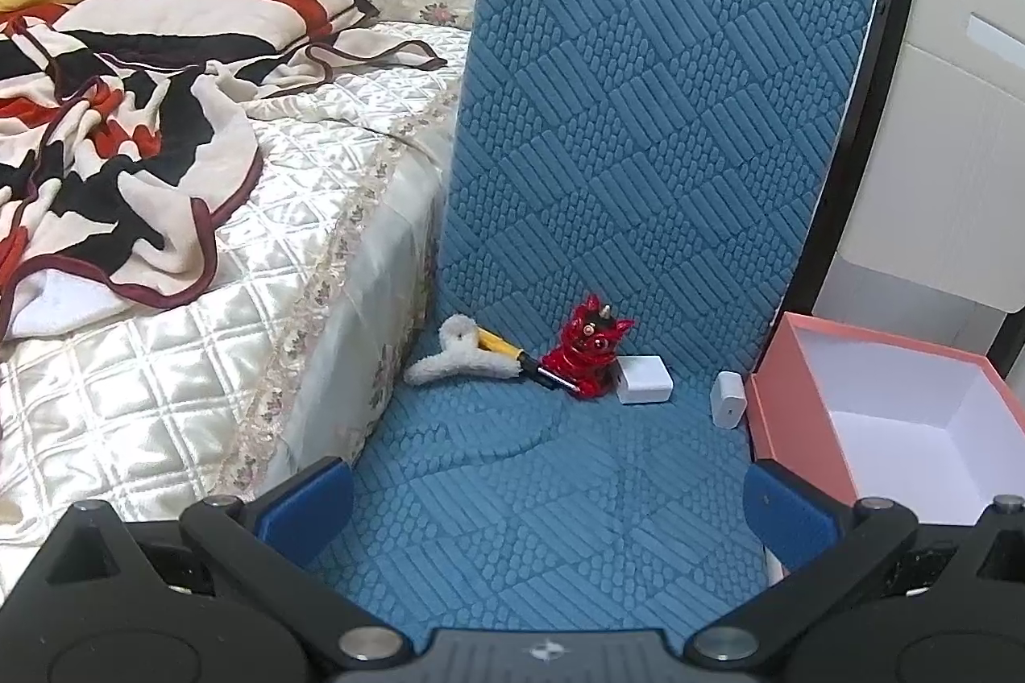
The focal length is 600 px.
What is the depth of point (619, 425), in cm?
62.6
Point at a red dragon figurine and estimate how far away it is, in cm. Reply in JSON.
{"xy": [584, 358], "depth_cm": 61.7}
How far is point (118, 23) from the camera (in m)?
0.84
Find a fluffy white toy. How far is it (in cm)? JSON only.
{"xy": [459, 353], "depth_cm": 62.2}
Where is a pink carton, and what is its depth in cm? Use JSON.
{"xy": [866, 412], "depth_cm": 66.4}
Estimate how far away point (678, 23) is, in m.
0.50
